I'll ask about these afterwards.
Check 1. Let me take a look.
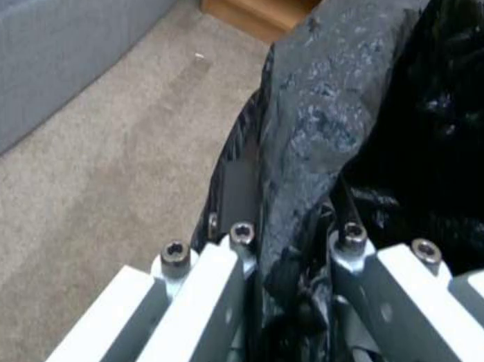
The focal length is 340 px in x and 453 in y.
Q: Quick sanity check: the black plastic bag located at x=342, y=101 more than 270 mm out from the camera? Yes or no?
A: No.
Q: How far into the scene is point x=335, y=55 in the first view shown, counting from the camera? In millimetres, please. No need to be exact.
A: Estimated at 127 mm.
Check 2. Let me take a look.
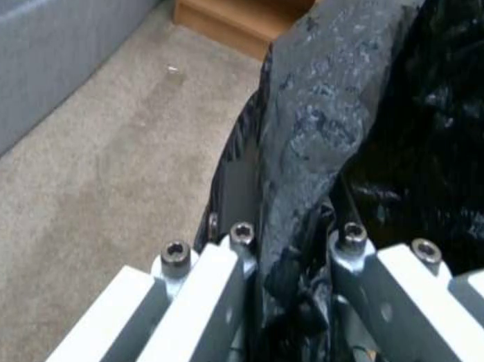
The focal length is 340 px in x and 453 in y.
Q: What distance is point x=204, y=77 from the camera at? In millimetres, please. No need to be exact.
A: The camera is 857 mm from point x=204, y=77.
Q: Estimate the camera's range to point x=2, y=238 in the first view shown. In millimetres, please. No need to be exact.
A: Looks like 469 mm.
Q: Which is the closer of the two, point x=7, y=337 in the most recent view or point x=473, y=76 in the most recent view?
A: Point x=473, y=76 in the most recent view, by the look of it.
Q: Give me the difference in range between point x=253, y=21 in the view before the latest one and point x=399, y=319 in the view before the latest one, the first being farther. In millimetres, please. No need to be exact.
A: Just about 904 mm.
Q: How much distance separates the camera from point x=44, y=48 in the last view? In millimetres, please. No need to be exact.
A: 577 mm.
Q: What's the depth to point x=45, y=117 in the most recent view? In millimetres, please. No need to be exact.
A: Depth: 635 mm.
